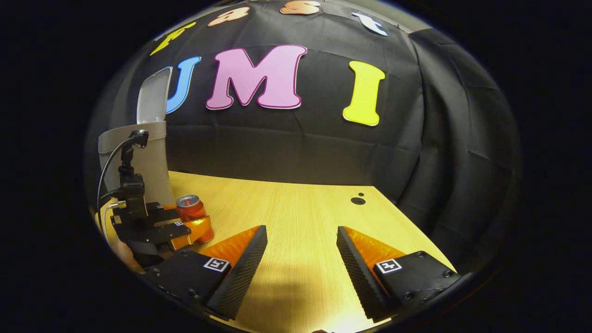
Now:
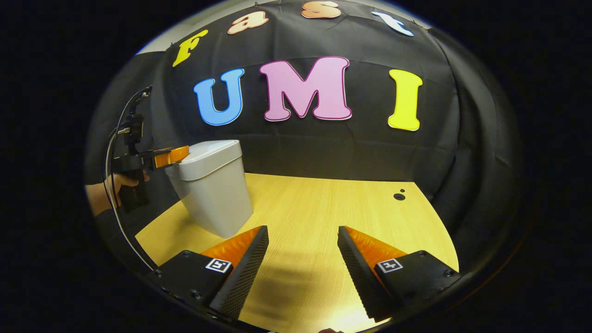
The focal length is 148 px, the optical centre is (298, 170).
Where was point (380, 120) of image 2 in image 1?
[334, 111]
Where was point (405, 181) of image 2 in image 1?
[363, 185]
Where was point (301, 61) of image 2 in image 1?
[258, 48]
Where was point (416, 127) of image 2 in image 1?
[375, 122]
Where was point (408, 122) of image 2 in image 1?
[366, 116]
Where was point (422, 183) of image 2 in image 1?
[383, 187]
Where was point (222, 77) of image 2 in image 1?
[179, 65]
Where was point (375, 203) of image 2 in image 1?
[329, 208]
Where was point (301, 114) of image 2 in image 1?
[245, 101]
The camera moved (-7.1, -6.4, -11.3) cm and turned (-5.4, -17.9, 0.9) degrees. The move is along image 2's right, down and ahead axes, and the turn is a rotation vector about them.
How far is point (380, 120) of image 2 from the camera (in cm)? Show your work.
Match in image 1: (334, 111)
Lens distortion: too large to triangulate
Estimated depth ≈ 58.0 cm
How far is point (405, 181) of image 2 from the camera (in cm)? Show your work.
Match in image 1: (363, 185)
Lens distortion: too large to triangulate
Estimated depth ≈ 72.5 cm
